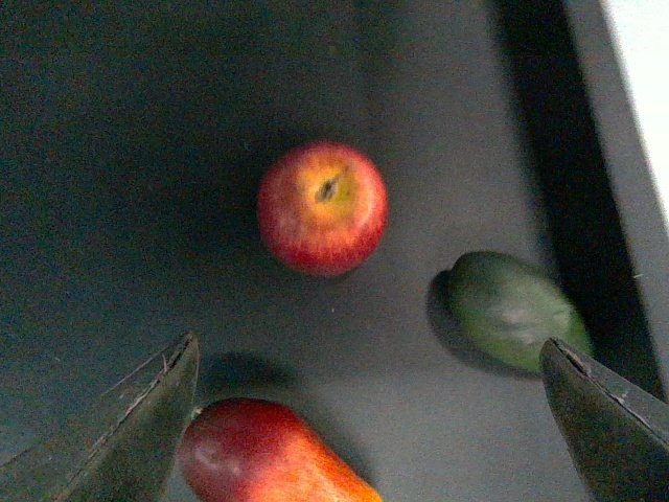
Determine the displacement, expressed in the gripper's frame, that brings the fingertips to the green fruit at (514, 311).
9.2 centimetres right / 7.3 centimetres down / 11.0 centimetres forward.
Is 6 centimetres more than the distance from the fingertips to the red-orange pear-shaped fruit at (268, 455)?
No.
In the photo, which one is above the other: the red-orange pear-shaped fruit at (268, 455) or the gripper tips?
The gripper tips.
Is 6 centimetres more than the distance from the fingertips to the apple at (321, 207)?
No.
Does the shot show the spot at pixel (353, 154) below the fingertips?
No.
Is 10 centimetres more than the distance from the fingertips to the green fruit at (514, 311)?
No.
